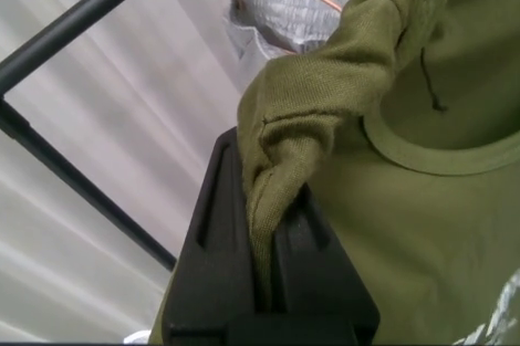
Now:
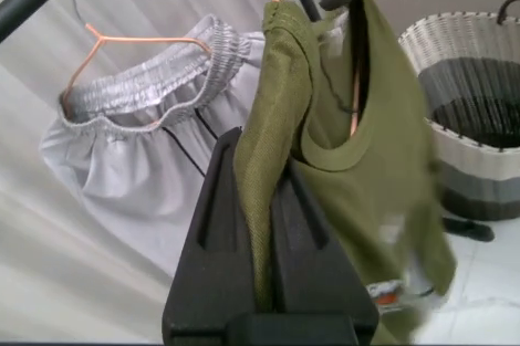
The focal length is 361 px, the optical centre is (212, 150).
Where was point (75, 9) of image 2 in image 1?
out of view
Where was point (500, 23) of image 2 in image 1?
out of view
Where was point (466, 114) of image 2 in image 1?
out of view
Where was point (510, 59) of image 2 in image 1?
out of view
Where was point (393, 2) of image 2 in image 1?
out of view
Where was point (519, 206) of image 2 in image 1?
out of view
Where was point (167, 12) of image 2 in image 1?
out of view
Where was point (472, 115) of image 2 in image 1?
out of view
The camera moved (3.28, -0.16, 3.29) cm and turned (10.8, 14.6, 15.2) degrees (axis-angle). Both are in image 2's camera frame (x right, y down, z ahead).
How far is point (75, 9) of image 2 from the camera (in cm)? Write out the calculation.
Same point in image 1: out of view, so can't triangulate
Depth by eye: about 95.1 cm
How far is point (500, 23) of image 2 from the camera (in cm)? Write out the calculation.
Same point in image 1: out of view, so can't triangulate
Depth by eye: about 78.3 cm
